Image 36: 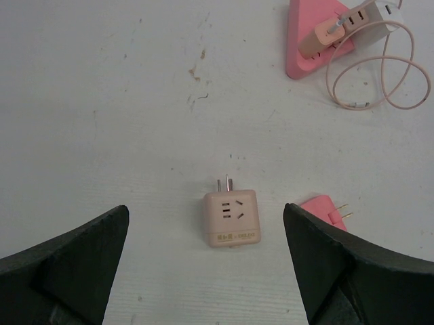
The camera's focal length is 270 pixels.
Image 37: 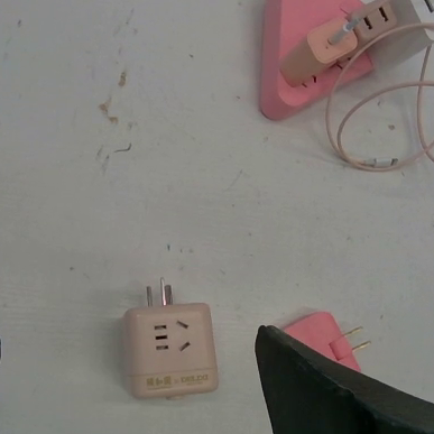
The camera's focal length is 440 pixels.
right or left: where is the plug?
right

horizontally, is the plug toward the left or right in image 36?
right

